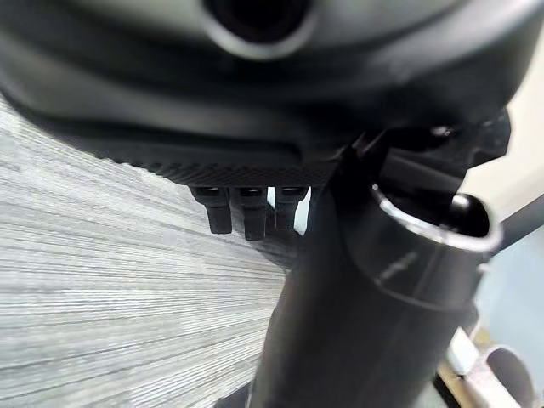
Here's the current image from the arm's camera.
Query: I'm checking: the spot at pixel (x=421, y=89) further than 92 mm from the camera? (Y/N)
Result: N
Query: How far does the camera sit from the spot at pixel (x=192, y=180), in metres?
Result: The spot at pixel (x=192, y=180) sits about 0.086 m away.
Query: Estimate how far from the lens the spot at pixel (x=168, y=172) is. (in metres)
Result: The depth is 0.076 m.
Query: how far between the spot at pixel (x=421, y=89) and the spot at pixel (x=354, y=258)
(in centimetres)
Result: I get 4.1 cm.
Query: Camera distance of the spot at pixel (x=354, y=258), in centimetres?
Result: 6.8 cm from the camera.
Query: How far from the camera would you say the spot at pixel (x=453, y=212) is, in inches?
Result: 2.9 in, roughly.
